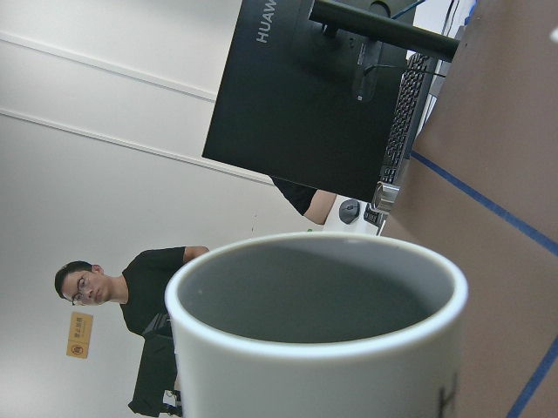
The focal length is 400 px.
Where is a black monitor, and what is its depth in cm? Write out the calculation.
Position in the image: (302, 112)
Edge pixels: (224, 70), (392, 114)
Size in pixels = sqrt((392 - 224)**2 + (114 - 70)**2) = 174 px
Physical size ~ 31.1 cm
Depth = focal length * physical size / size in pixels = 400 * 31.1 / 174 = 71.5 cm
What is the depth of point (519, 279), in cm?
39.9
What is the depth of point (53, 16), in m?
2.29
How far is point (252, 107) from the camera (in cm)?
68.1
